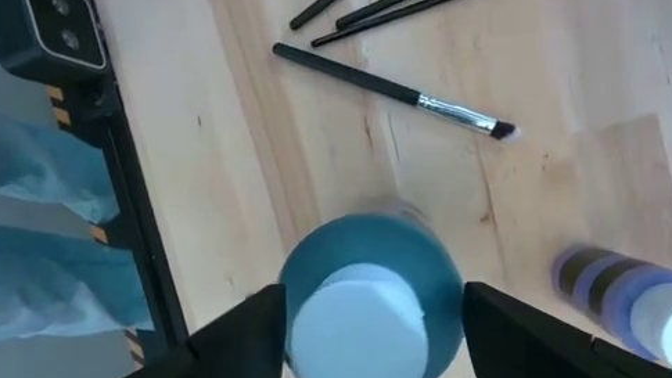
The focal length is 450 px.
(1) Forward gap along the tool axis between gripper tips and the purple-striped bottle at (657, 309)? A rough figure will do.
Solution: 0.03 metres
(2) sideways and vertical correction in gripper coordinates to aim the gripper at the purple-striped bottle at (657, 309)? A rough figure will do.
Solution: Right by 0.09 metres, down by 0.02 metres
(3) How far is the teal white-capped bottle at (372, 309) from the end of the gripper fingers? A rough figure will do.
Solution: 0.02 metres
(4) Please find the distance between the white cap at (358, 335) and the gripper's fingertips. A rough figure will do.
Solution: 0.02 metres
